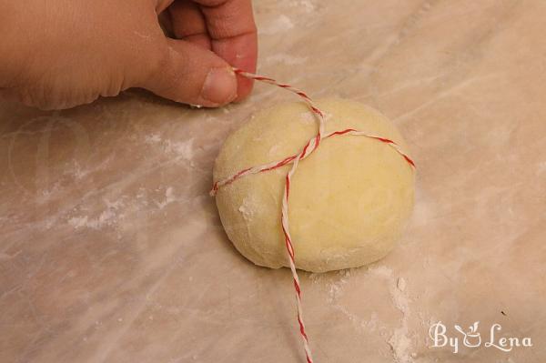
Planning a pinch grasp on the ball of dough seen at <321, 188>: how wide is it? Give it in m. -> 0.094 m
